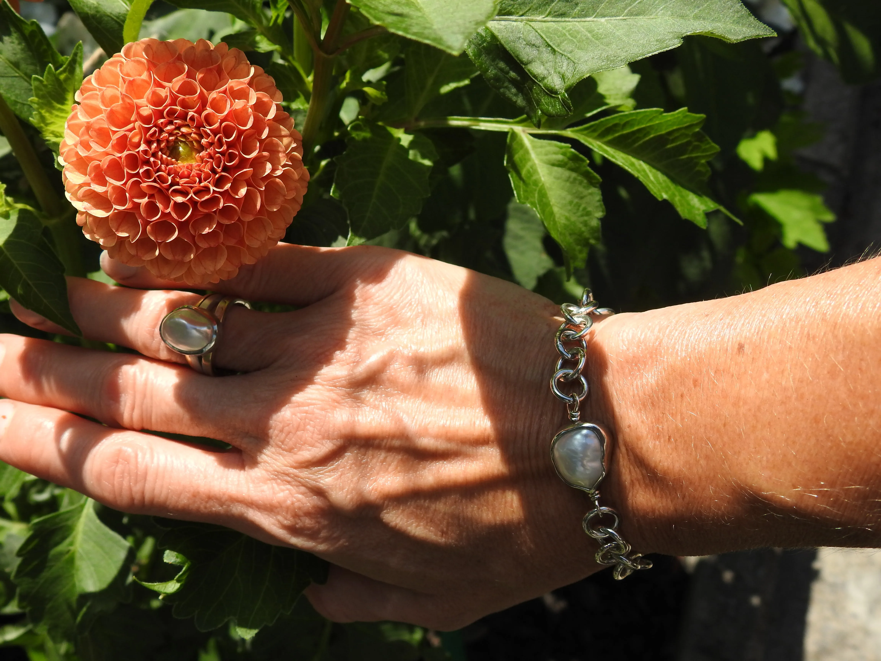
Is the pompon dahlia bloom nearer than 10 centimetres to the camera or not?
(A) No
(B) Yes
A

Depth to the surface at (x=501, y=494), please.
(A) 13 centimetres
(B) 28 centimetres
B

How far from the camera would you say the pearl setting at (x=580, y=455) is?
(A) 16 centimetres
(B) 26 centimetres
B

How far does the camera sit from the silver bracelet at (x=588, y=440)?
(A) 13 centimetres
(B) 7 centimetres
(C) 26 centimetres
C

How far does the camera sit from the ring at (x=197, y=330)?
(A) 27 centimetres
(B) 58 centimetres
A

